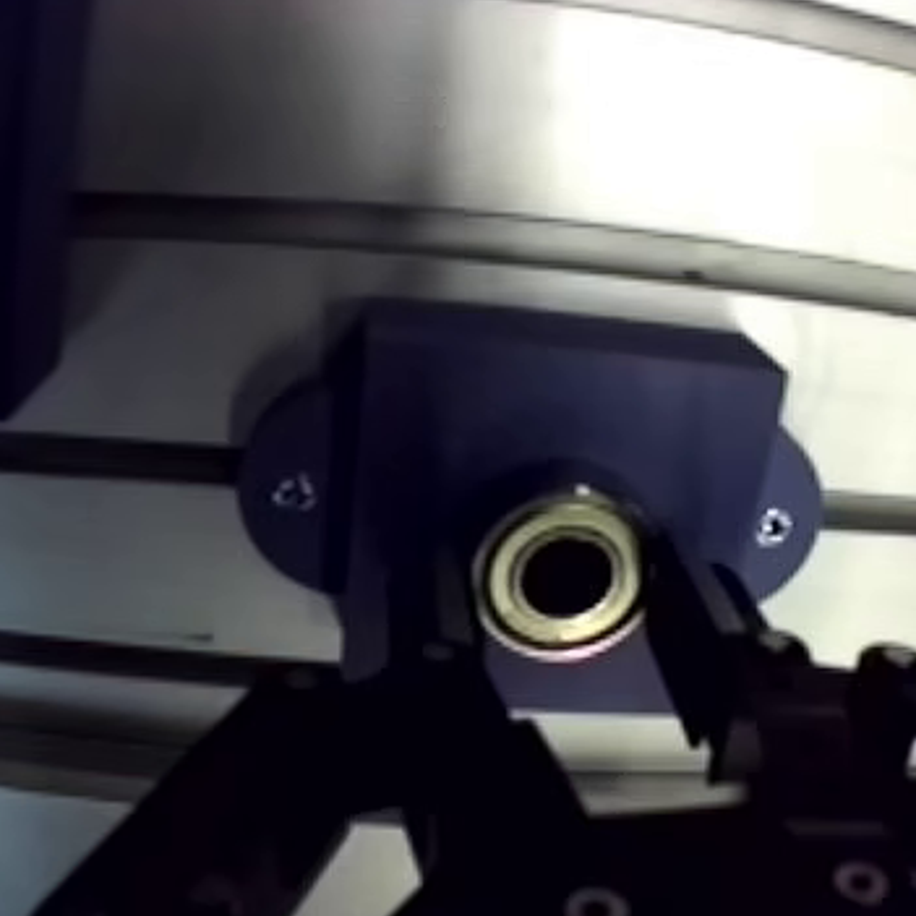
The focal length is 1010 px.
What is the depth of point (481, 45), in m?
0.166
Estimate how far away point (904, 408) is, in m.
0.194
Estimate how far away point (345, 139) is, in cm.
17.3
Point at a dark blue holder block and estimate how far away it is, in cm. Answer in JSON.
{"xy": [481, 403], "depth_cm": 16.9}
